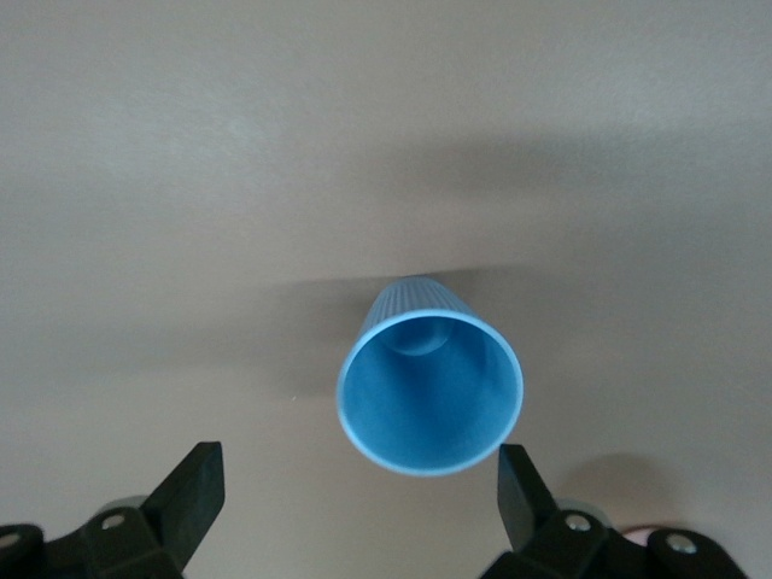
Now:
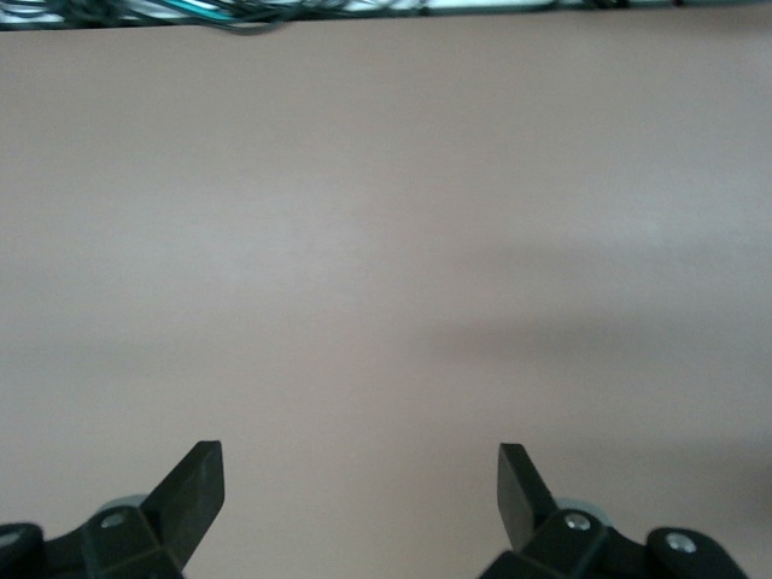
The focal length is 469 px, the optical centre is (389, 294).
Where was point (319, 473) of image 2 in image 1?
[239, 425]
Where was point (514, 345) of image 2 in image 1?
[561, 199]
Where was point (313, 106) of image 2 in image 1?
out of view
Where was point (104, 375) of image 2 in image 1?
out of view
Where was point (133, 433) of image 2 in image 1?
out of view
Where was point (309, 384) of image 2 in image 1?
[204, 283]
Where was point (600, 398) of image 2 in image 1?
[696, 285]
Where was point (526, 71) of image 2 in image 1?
out of view
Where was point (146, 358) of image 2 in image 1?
out of view
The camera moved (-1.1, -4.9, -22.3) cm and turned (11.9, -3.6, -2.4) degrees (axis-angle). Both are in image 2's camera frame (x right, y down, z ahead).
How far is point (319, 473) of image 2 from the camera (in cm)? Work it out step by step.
In image 1: (239, 425)
Lens distortion: small
Without the rotation = (239, 425) rotated by (-11.9, 3.6, 2.4) degrees = (252, 528)
Shift in x = 252 - 319 = -67 px
Pixels from centre = 252 - 389 = -137 px
Depth = (focal length × move right - pixels from centre × move ahead) / shift = (469 × (-1.1) - (-137) × (-22.3)) / (-67) = (-515.9 - 3055.1) / (-67) = -3571 / (-67) = 53.3 cm
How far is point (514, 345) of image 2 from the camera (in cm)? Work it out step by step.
In image 1: (561, 199)
Lens distortion: small
Without the rotation = (561, 199) rotated by (-11.9, 3.6, 2.4) degrees = (594, 304)
Shift in x = 594 - 514 = 80 px
Pixels from centre = 594 - 389 = 205 px
Depth = (focal length × move right - pixels from centre × move ahead) / shift = (469 × (-1.1) - 205 × (-22.3)) / 80 = (-515.9 - (-4571.5)) / 80 = 4055.6 / 80 = 50.7 cm
